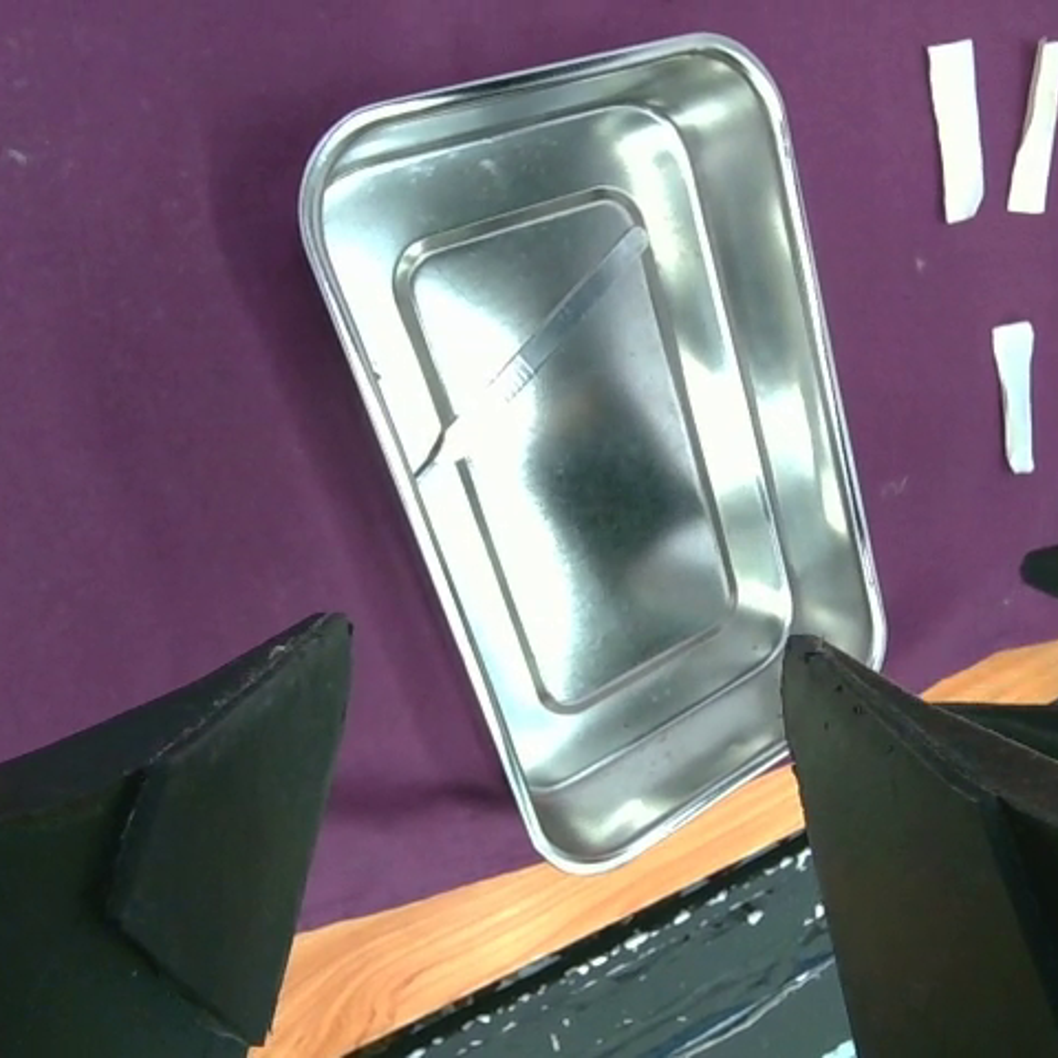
<question>I need to know which of the tray and the cloth is farther from the camera. Answer in a sentence.</question>
<answer>Seen from the camera, of the tray and the cloth the further one is the tray.</answer>
<question>How much length does the tray have? Answer in a sentence.</question>
<answer>Based on the photo, the length of the tray is estimated at 238 mm.</answer>
<question>If you measured straight from the tray @ [560, 254] to the cloth @ [120, 472] with a ruler, what would you get? Answer in a sentence.</question>
<answer>The segment joining the tray @ [560, 254] and the cloth @ [120, 472] has a length of 154 mm.</answer>
